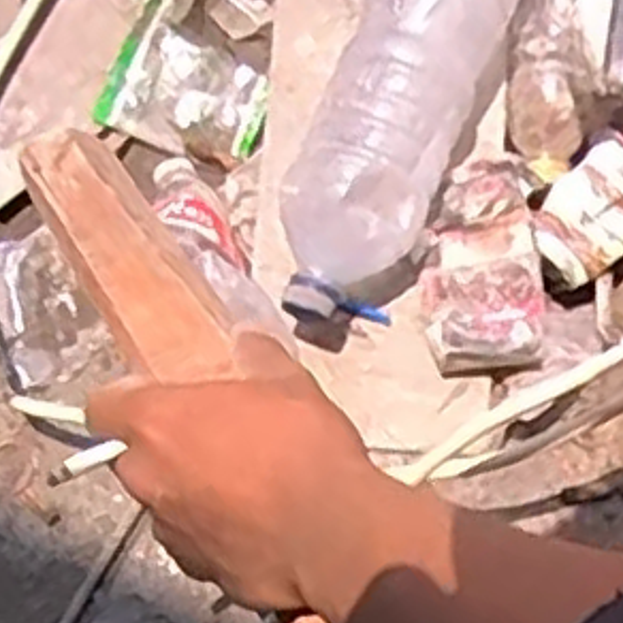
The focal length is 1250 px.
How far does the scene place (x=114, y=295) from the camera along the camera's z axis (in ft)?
1.815

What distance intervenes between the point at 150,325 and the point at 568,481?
0.330 meters

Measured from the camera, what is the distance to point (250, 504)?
44.3 centimetres

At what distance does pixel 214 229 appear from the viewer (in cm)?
76.6

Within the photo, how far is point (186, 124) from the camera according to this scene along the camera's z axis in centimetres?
82.9

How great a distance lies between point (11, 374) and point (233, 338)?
27.1 centimetres

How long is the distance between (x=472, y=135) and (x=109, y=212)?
294mm

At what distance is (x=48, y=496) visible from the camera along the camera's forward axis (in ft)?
2.457

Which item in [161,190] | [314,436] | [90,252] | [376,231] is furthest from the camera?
[161,190]

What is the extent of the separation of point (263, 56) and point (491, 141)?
159mm

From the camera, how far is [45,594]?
2.389ft

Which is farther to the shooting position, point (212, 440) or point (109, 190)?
point (109, 190)

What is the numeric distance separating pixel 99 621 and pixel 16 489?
0.321ft

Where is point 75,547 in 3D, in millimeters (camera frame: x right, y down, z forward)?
(-143, 143, 741)

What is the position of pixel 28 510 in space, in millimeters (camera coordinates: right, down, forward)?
(-174, 122, 747)

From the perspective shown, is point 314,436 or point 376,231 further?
point 376,231

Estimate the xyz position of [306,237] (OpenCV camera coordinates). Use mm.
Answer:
(-4, -41, 725)

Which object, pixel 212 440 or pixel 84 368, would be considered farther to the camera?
pixel 84 368

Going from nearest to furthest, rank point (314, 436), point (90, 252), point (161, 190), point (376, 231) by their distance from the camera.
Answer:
1. point (314, 436)
2. point (90, 252)
3. point (376, 231)
4. point (161, 190)

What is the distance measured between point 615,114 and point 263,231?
21.7cm

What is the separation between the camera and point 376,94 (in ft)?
2.407

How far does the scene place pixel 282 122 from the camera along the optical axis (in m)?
0.805

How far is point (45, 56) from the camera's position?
2.723 ft
